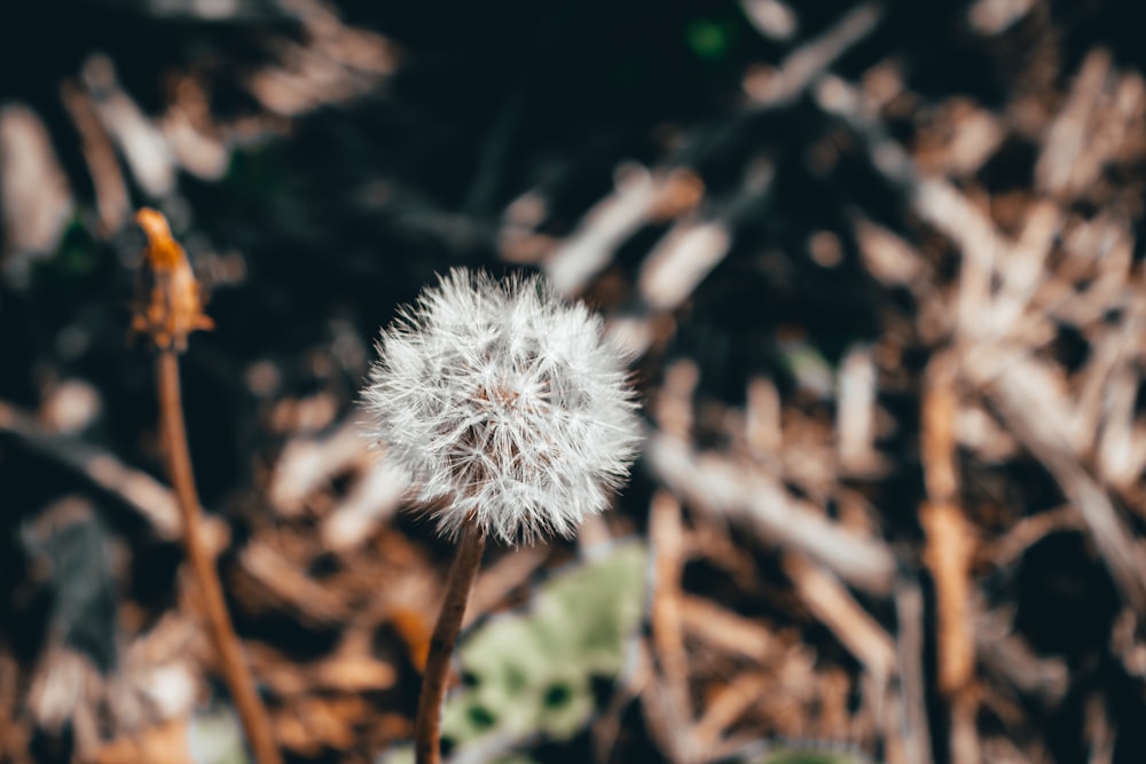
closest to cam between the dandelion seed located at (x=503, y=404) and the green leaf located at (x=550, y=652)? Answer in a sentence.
Measured from the camera, the closer of the dandelion seed located at (x=503, y=404) and the green leaf located at (x=550, y=652) is the dandelion seed.
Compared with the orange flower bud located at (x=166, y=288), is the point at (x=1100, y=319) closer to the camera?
No.
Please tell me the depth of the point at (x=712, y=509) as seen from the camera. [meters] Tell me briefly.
The point at (x=712, y=509) sits 0.224 meters from the camera.
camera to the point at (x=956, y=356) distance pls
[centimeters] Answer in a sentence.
Relative to the camera, the point at (x=956, y=356) sits at a depth of 24.0 centimeters.
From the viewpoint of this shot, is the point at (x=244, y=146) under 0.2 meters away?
No.
